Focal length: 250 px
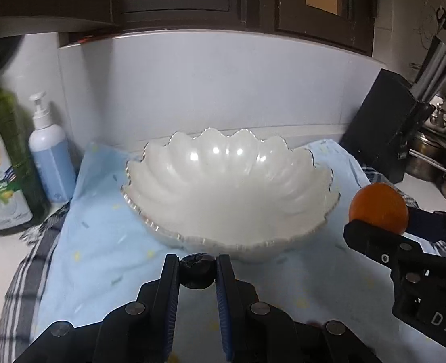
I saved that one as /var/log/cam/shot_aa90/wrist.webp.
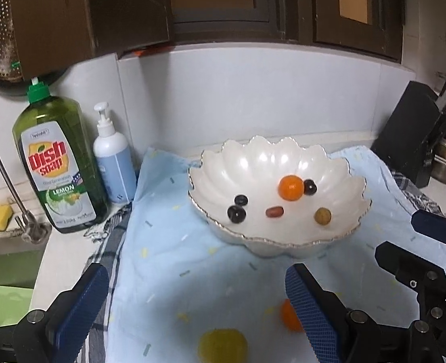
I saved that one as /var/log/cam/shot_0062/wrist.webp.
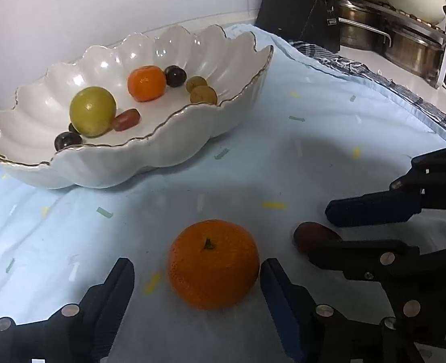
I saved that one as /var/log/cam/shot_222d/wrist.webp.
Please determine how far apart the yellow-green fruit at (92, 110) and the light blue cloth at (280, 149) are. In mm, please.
171 mm

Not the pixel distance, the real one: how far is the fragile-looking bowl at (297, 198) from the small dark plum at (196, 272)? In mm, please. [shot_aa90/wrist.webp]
273 mm

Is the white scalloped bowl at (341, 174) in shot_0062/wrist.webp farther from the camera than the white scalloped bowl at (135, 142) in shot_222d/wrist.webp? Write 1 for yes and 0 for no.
1

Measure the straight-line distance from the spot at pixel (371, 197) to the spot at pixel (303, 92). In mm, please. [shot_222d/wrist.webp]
190 mm

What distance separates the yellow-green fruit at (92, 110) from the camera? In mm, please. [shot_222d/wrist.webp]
198 mm

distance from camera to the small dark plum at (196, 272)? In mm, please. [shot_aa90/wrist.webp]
112 mm

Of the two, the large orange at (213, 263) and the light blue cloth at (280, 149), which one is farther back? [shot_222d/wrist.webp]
the light blue cloth

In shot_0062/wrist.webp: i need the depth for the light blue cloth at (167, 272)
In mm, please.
302 mm

